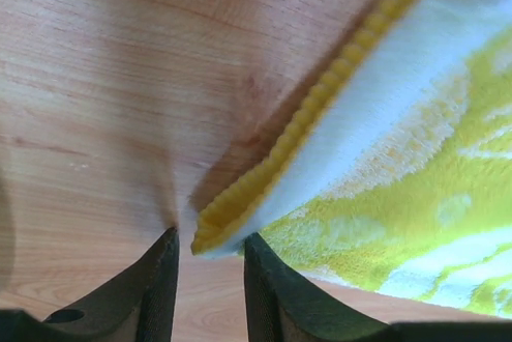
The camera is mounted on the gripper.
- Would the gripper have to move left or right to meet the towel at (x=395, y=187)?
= right
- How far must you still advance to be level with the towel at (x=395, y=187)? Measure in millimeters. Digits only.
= 8
